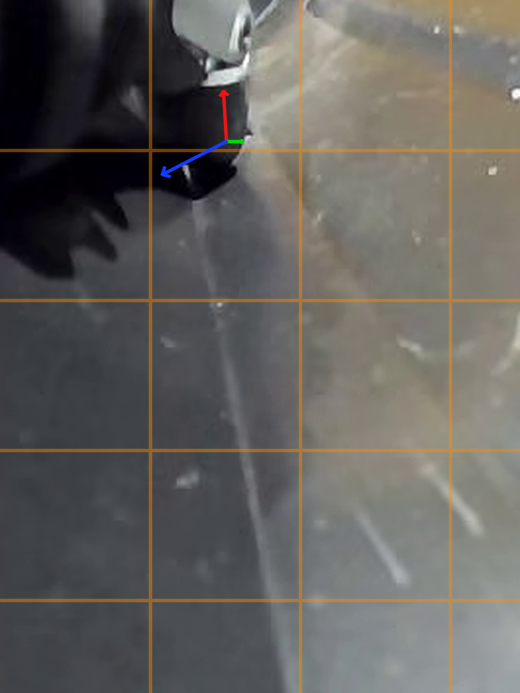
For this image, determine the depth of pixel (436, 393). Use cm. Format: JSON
{"value_cm": 7.9}
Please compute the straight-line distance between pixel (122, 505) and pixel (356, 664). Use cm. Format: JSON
{"value_cm": 3.2}
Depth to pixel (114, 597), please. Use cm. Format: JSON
{"value_cm": 6.4}
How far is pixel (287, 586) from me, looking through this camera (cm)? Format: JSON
{"value_cm": 7.5}
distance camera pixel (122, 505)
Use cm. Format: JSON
{"value_cm": 7.3}
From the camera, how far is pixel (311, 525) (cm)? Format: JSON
{"value_cm": 7.8}
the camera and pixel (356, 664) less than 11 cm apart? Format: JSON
{"value": true}
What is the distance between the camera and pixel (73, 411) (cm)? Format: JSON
{"value_cm": 7.8}
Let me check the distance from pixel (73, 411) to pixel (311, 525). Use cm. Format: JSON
{"value_cm": 3.4}
